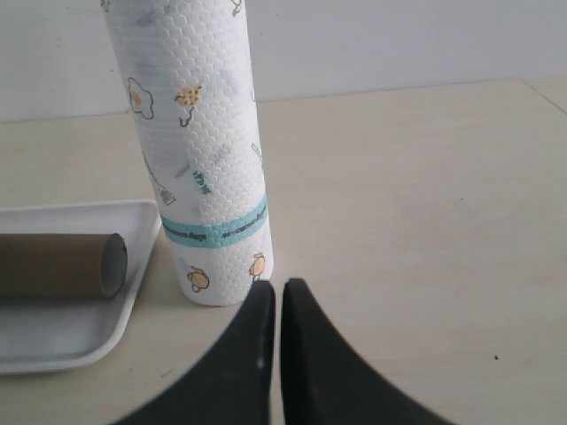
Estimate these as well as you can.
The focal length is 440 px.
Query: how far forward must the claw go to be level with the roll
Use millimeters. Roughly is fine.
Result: Approximately 162 millimeters.
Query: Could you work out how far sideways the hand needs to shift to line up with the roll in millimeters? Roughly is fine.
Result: 49 millimeters to the left.
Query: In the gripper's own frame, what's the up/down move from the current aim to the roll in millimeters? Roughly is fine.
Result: 3 millimeters up.
